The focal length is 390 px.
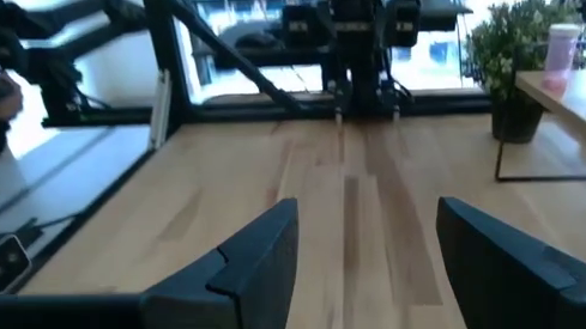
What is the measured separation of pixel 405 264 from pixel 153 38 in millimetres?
581

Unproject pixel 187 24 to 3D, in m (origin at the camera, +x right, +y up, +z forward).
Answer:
(-0.182, 0.246, 0.693)

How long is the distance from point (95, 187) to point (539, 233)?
58.0cm

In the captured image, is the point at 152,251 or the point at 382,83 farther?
the point at 382,83

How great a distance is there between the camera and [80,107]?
834mm

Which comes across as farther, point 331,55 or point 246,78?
point 246,78

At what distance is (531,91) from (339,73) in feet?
1.26

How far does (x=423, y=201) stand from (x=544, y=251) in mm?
421

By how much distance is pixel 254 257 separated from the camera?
0.07 metres

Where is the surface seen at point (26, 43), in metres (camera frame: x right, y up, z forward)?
(-0.459, 0.212, 0.718)

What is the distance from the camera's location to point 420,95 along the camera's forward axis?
761 millimetres

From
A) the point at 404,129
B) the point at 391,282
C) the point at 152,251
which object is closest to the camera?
the point at 391,282

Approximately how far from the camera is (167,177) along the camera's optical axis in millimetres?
593

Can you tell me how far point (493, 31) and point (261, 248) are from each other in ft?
1.86

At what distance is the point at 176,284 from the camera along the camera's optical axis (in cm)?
6.5

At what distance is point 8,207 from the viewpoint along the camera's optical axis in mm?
560

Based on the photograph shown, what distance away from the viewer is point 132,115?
32.07 inches

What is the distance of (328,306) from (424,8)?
0.93m

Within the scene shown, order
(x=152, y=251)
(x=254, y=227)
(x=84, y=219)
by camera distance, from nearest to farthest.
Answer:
(x=254, y=227) < (x=152, y=251) < (x=84, y=219)

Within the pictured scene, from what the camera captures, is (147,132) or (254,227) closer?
(254,227)

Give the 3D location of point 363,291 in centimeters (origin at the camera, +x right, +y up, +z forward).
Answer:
(6.6, -11.7, 35.8)

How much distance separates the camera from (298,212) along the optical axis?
1.575 feet

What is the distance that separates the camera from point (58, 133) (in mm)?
804
